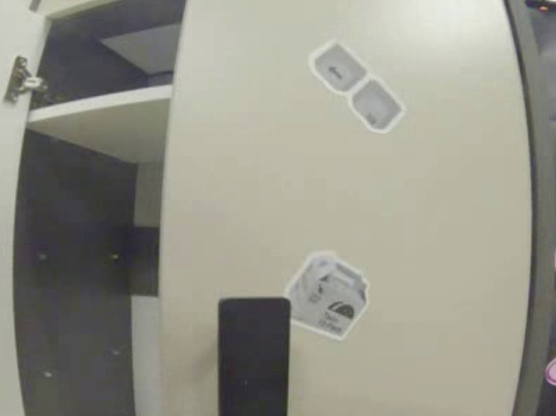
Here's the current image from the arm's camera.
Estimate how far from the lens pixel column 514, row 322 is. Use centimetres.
27.3 cm
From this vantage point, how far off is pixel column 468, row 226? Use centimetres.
28.0 cm
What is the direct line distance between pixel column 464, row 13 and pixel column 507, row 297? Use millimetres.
251 mm
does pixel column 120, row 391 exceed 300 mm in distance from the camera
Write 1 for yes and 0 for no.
1
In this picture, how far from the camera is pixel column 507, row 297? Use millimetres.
275 mm
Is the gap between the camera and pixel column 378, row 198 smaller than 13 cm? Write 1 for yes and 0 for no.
0
